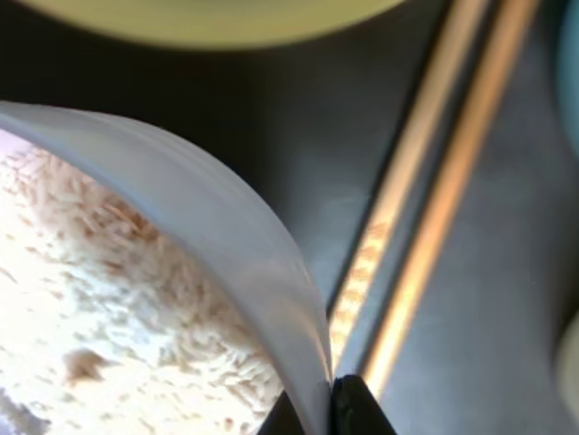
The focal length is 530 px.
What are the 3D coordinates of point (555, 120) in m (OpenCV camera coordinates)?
(0.077, -0.028, 0.147)

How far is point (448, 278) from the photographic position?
16.0cm

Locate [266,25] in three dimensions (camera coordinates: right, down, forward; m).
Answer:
(-0.005, -0.048, 0.131)

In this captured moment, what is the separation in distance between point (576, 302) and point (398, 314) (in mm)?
59

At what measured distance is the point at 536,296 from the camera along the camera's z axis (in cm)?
16.3

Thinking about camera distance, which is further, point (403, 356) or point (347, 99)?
point (403, 356)

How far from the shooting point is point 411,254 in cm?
15.6

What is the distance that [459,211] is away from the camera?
15.4 centimetres

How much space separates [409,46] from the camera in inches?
5.51

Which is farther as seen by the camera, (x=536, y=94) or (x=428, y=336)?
(x=428, y=336)

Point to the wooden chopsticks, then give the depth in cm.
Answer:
(448, 200), 15.0 cm

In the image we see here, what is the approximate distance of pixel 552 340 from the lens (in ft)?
0.552

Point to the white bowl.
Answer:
[179, 174]

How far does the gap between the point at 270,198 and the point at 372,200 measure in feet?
0.097

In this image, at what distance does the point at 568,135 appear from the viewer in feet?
0.487

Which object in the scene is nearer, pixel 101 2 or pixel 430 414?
pixel 101 2

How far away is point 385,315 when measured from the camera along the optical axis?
0.534ft

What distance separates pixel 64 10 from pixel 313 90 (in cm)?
6.2

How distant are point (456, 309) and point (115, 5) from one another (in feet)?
0.421
